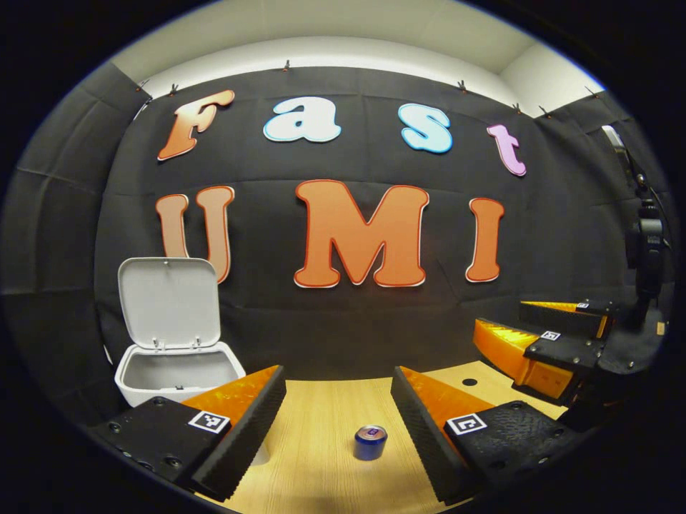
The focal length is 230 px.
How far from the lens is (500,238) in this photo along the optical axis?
0.66 meters

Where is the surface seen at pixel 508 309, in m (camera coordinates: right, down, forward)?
(0.614, 0.216, 0.666)

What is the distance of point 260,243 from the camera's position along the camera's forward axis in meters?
0.61

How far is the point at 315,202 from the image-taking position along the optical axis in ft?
2.02

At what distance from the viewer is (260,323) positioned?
2.064 ft

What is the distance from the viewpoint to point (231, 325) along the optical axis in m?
0.62

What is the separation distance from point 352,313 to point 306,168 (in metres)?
0.50

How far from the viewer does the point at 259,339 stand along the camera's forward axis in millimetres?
633

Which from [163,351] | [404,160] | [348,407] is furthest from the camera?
[404,160]

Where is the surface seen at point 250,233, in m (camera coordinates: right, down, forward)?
(-0.261, -0.075, 0.607)

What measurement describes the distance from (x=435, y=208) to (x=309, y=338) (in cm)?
60.1

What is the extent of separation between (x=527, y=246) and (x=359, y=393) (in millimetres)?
852

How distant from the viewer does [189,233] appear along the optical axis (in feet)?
1.96

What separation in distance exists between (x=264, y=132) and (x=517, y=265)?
1.03 m

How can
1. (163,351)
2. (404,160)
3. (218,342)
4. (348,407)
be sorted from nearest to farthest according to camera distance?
(163,351)
(218,342)
(348,407)
(404,160)

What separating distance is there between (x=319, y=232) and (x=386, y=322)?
0.37 meters

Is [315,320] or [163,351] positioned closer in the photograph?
[163,351]

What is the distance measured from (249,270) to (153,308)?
0.31 meters

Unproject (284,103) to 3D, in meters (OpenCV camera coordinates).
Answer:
(-0.204, -0.624, 0.626)

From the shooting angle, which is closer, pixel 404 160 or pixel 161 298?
pixel 161 298

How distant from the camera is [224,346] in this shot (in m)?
0.41

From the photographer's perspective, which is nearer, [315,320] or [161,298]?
[161,298]

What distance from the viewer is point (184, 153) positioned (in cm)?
59.3
